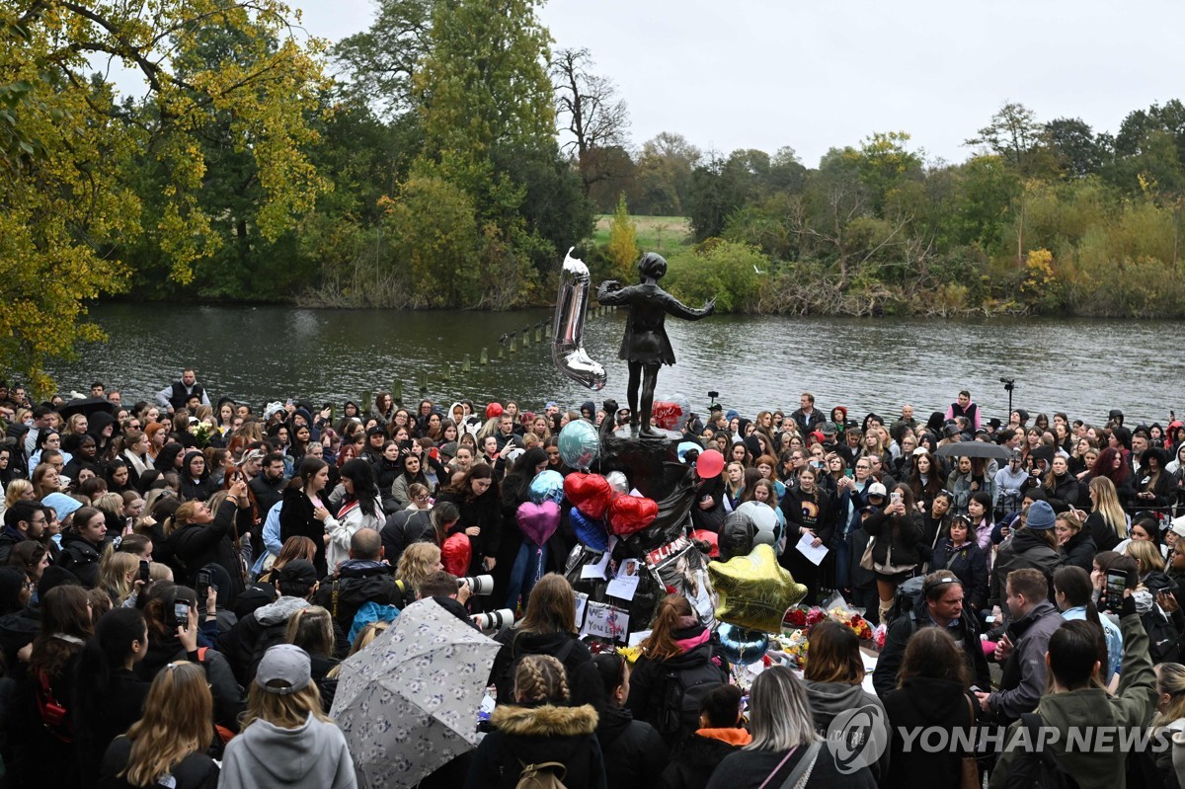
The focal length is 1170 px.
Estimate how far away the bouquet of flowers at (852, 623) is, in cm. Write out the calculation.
Edge pixels: (829, 609), (872, 639)
Real size ~ 41.2 cm
Size in pixels = sqrt((872 - 829)**2 + (639 - 609)**2) = 52 px
Distance = focal length * real size / size in pixels = 1170 * 41.2 / 52 = 927.0 cm
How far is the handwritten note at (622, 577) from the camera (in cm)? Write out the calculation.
Edge pixels: (630, 558), (619, 598)
Real size ~ 30.1 cm
Size in pixels = sqrt((630 - 619)**2 + (598 - 558)**2) = 41 px
Distance = focal length * real size / size in pixels = 1170 * 30.1 / 41 = 859.0 cm
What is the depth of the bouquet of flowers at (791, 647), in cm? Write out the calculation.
Edge pixels: (796, 629), (797, 670)
Real size ~ 30.4 cm
Size in pixels = sqrt((797 - 796)**2 + (670 - 629)**2) = 41 px
Distance = focal length * real size / size in pixels = 1170 * 30.4 / 41 = 867.5 cm
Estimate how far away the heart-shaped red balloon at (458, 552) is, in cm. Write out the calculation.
Edge pixels: (457, 532), (457, 577)
Real size ~ 31.3 cm
Size in pixels = 577 - 532 = 45 px
Distance = focal length * real size / size in pixels = 1170 * 31.3 / 45 = 813.8 cm
